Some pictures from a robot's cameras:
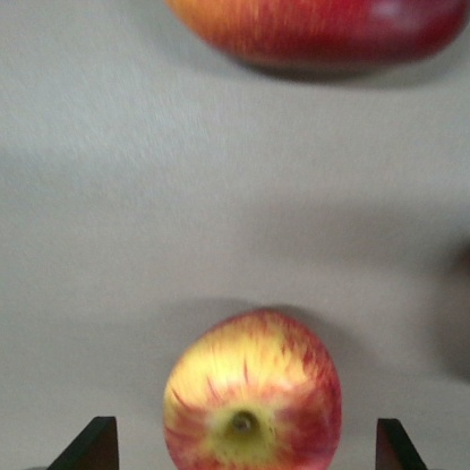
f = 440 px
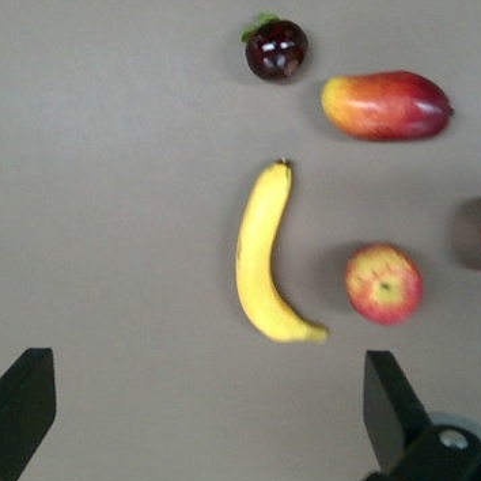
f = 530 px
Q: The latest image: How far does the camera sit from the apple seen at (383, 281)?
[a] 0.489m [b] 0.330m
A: [a] 0.489m
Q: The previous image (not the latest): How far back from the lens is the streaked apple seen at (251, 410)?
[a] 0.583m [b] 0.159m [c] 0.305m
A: [b] 0.159m
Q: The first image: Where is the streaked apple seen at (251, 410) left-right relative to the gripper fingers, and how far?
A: 0.002m right
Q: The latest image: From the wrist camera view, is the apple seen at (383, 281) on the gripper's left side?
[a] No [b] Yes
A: [a] No
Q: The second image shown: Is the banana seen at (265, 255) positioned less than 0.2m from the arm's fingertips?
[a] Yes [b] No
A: [b] No
